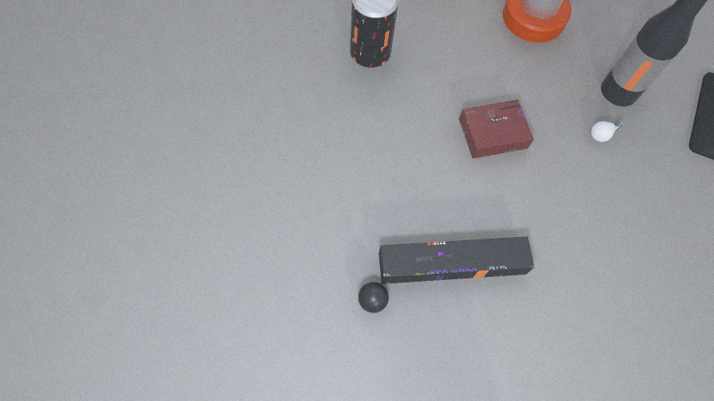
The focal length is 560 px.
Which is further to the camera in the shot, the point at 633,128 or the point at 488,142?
the point at 633,128

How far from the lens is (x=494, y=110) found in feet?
2.73

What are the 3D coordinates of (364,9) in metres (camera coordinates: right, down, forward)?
(0.011, -0.268, 0.782)

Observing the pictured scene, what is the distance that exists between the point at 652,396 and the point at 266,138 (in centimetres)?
62.4

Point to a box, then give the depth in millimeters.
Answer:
(455,259), 729 millimeters

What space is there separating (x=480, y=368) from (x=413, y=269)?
152 millimetres

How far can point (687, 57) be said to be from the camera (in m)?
0.92

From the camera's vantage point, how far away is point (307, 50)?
35.44 inches

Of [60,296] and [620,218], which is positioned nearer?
[60,296]

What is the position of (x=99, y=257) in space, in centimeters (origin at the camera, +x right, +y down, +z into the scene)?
(-34.6, 7.6, 74.9)

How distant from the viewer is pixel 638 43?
782 mm

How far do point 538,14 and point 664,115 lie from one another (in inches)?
9.97

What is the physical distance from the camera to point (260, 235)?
770 millimetres

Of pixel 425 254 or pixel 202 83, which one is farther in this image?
pixel 202 83

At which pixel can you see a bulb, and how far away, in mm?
(605,130), 826 mm

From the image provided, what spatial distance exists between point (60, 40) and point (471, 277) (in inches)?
28.91

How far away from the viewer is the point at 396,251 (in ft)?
2.40

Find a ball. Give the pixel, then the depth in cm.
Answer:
[373,297], 70.1 cm

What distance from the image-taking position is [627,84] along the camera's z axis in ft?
2.74

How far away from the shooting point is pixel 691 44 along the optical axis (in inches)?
36.83

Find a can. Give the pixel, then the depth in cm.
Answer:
[372, 31], 80.8 cm
